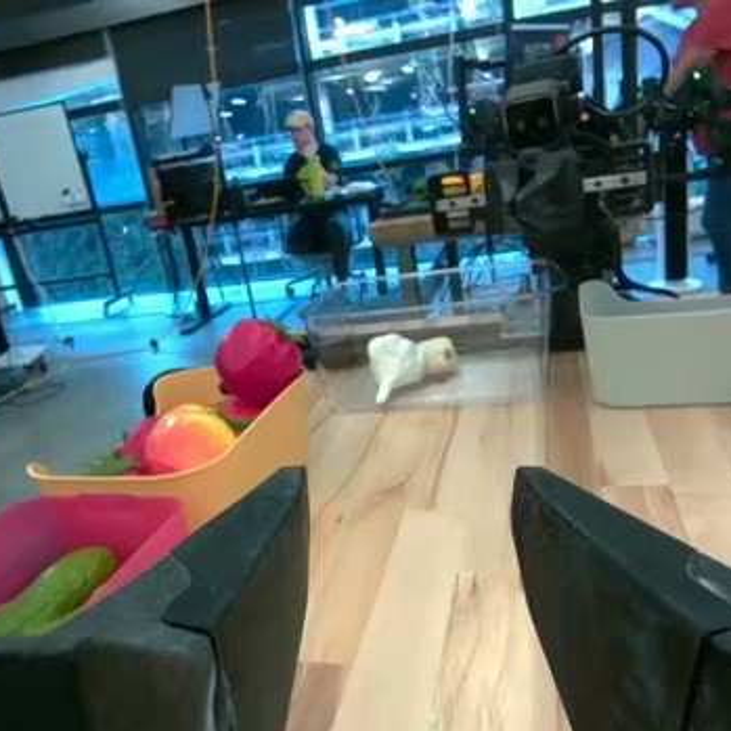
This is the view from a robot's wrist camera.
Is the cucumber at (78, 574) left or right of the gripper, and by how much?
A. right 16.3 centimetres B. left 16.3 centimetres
B. left 16.3 centimetres
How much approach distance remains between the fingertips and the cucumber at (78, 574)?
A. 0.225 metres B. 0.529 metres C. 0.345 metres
A. 0.225 metres
